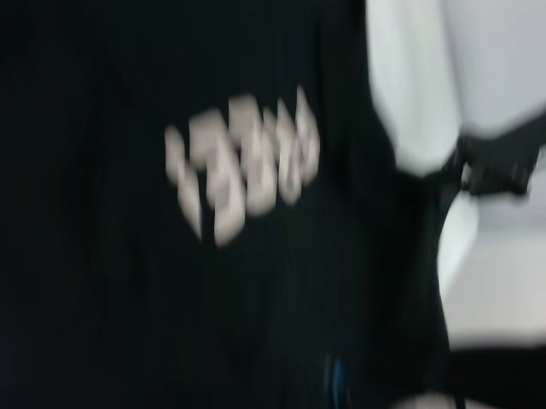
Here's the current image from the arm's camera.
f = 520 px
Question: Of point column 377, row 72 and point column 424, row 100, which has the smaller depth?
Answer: point column 377, row 72

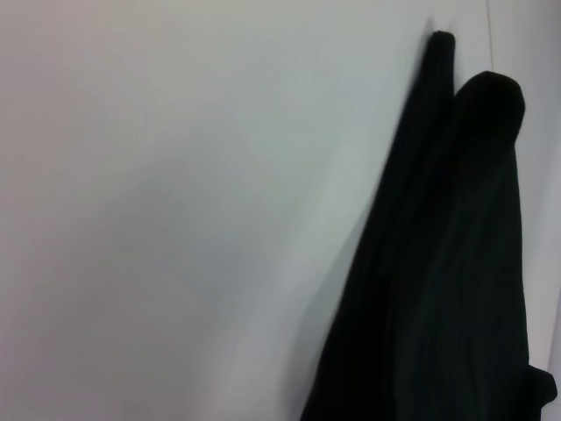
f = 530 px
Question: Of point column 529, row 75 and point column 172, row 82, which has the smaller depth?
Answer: point column 172, row 82

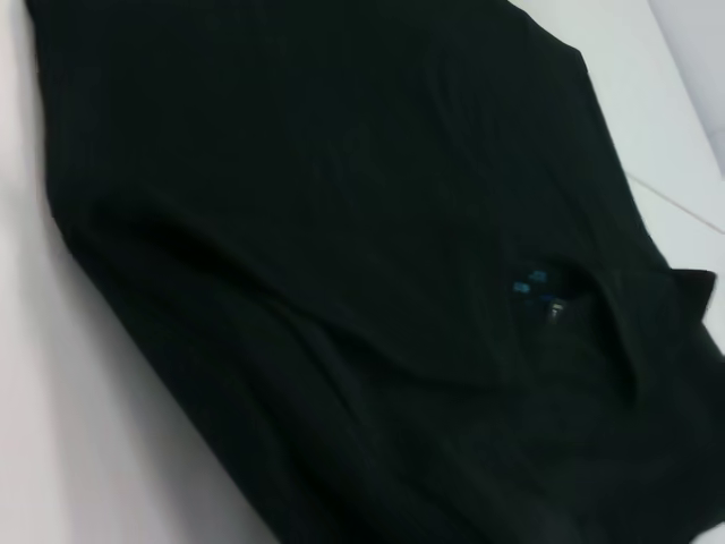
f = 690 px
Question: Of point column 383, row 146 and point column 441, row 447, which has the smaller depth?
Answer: point column 441, row 447

